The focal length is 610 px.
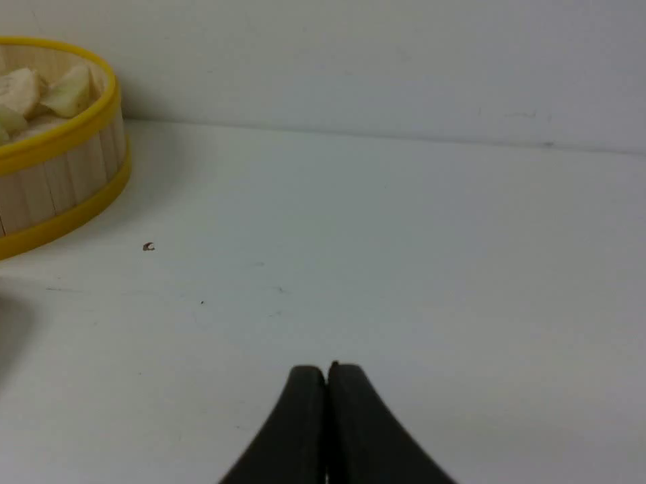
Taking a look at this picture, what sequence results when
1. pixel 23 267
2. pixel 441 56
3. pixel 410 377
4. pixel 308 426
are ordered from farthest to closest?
pixel 441 56
pixel 23 267
pixel 410 377
pixel 308 426

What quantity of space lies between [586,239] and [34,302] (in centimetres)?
36.2

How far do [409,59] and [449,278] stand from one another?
0.724 ft

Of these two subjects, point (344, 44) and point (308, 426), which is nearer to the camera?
point (308, 426)

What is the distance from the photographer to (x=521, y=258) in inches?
16.12

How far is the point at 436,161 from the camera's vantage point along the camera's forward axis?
0.522m

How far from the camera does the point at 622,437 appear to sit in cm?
29.0

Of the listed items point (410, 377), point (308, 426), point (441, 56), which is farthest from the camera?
point (441, 56)

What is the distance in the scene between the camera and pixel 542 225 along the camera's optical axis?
44.4cm

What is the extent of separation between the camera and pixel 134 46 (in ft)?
1.763

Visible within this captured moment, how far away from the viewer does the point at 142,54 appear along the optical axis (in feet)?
1.776

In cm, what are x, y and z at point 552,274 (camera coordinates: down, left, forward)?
(2.1, -14.7, 39.6)

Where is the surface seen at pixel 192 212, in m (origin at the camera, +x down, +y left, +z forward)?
(-0.021, 0.096, 0.445)

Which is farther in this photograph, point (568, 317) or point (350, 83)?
point (350, 83)

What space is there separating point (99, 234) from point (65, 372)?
13.0 cm

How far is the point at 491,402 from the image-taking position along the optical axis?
0.305 metres

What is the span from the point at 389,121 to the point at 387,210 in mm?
131

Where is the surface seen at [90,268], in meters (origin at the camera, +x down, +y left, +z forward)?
(0.017, 0.148, 0.385)

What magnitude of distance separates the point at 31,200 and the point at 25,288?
58 mm

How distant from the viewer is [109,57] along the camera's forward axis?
546 millimetres

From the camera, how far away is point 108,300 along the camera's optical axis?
0.359 metres

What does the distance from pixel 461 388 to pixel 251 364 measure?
0.109 m
